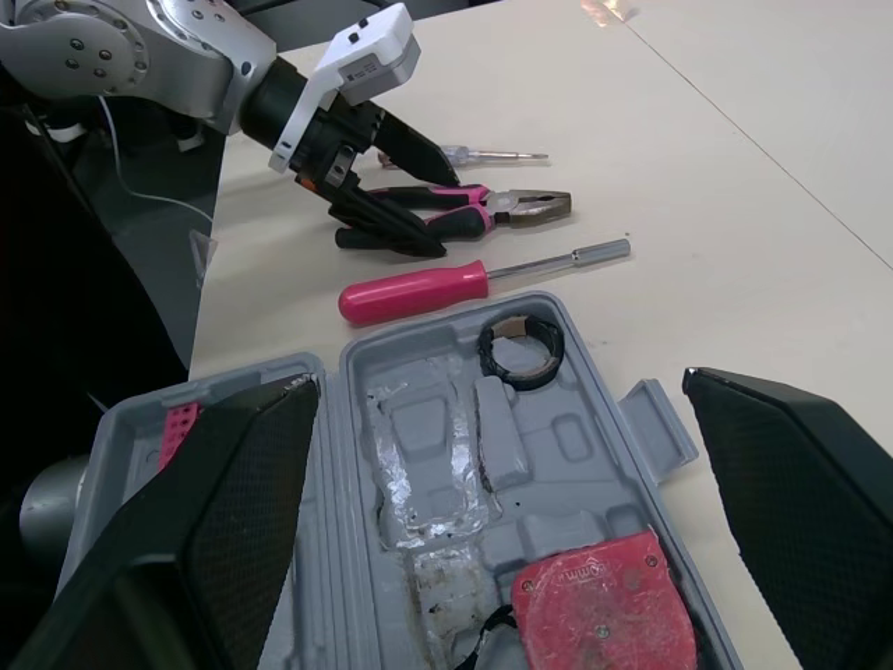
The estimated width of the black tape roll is 4.5 cm.
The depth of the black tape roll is 29.4 cm.
